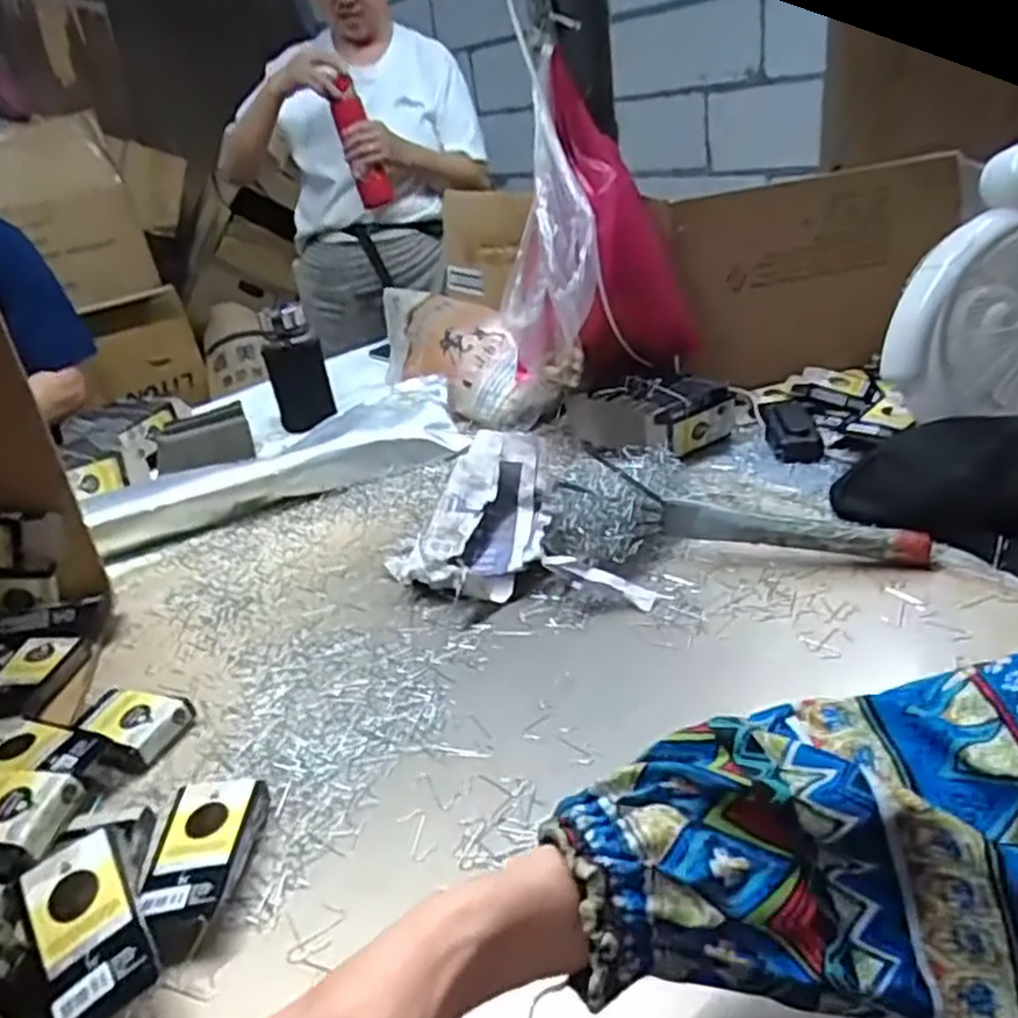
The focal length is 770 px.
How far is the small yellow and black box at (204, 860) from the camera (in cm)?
45.5
